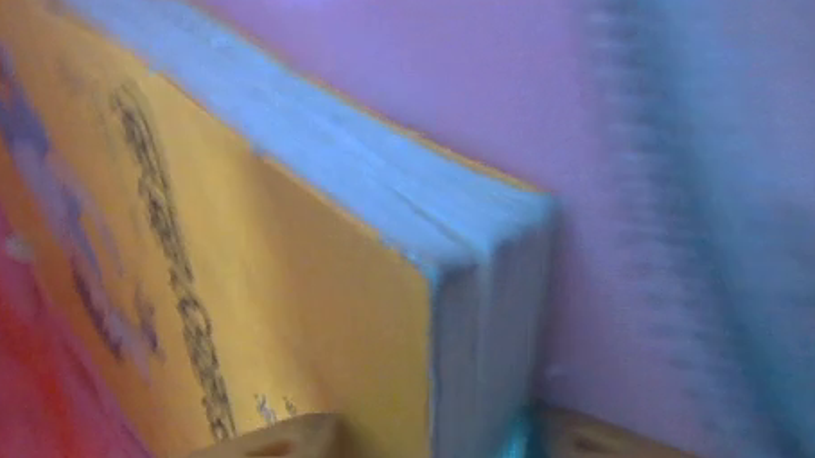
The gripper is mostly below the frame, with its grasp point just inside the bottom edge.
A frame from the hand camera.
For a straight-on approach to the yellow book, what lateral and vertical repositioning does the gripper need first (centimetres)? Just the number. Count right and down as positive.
[-2.3, -2.4]
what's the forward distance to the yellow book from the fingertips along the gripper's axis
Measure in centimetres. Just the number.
0.8
